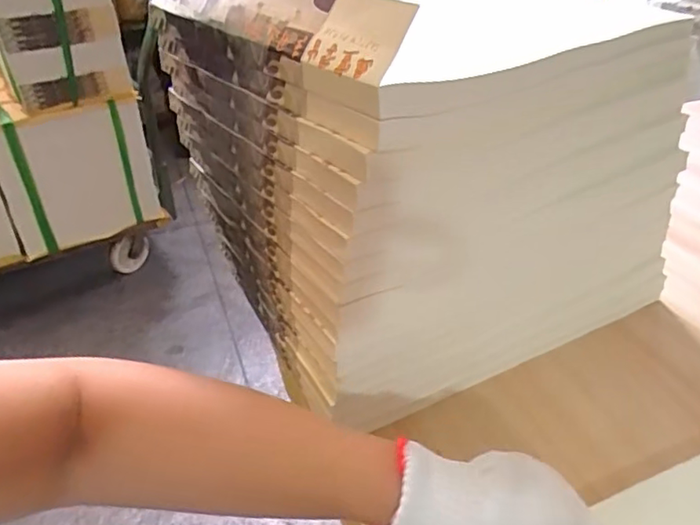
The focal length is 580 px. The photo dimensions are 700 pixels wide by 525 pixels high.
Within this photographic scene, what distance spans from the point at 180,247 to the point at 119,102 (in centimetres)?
67.0

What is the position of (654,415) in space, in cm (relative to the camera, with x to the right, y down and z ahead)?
(25.1, 12.6, 46.2)

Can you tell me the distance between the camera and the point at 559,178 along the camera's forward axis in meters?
0.415

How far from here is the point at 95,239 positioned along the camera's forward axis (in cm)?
171.9

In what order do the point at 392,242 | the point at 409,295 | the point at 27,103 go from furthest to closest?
the point at 27,103 → the point at 409,295 → the point at 392,242

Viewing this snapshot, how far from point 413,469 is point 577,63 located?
0.924 feet

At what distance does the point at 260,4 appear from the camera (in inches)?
13.88

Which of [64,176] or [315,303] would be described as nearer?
[315,303]

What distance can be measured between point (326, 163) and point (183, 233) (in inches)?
78.13

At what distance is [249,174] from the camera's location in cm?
41.5

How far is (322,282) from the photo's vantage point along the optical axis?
1.189 feet

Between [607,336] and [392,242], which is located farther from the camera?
[607,336]

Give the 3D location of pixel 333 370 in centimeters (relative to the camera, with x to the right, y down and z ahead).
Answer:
(-0.9, 7.2, 39.6)

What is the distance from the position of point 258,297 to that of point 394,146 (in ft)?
0.852

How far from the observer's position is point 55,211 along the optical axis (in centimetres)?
165.1

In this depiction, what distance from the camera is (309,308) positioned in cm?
40.5

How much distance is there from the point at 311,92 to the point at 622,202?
299mm

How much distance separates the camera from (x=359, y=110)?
0.298 meters

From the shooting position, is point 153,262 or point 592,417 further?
point 153,262

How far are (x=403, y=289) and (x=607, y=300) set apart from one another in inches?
10.23

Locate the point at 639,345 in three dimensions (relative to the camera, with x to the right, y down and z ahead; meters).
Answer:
(0.273, 0.078, 0.526)

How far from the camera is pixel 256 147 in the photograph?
393 mm

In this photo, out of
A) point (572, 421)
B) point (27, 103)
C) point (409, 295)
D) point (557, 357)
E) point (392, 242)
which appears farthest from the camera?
point (27, 103)
